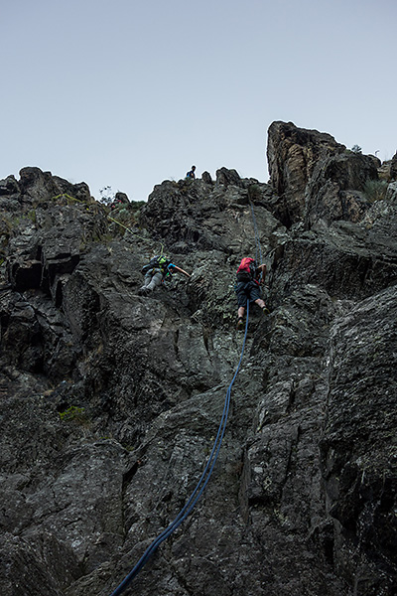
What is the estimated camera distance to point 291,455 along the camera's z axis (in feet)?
16.4

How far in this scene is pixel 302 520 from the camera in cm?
427

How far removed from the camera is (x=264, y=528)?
4309mm

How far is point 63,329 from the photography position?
13.3 meters

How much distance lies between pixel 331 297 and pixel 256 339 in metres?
2.21

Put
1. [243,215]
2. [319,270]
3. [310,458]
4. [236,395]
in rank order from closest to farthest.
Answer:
[310,458], [236,395], [319,270], [243,215]

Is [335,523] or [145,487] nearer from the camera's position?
[335,523]

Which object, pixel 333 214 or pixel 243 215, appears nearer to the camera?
pixel 333 214

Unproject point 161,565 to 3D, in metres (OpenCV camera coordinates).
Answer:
(-0.39, 2.78, 4.07)

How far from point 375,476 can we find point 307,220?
44.7 feet

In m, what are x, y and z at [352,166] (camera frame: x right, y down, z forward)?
(5.81, -4.95, 14.75)

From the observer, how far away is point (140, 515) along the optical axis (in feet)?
18.6

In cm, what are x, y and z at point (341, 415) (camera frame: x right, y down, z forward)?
(145, 119, 396)

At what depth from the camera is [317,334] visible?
8.33m

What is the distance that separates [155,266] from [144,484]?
8.14 meters

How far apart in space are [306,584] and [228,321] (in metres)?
7.49

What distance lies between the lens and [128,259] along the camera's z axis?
48.6 feet

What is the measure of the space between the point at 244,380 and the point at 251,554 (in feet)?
12.4

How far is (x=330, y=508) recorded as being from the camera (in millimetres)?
3723

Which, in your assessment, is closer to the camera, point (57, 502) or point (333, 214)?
point (57, 502)

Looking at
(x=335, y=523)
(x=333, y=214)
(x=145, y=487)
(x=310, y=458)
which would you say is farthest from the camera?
(x=333, y=214)

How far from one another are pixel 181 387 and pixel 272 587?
5433mm

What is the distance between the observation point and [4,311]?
14250 mm
